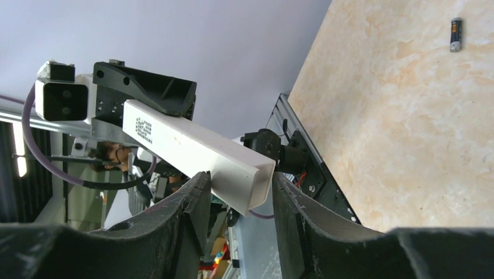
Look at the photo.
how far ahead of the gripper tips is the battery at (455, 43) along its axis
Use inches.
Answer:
8.0 inches.
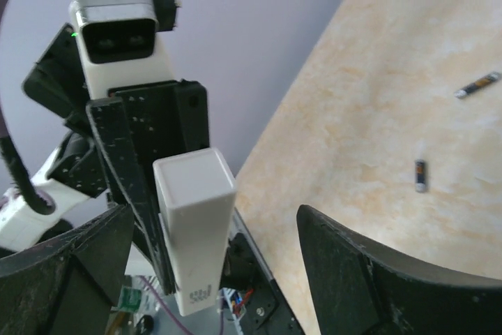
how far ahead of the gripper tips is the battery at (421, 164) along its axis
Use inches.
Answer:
6.6 inches.
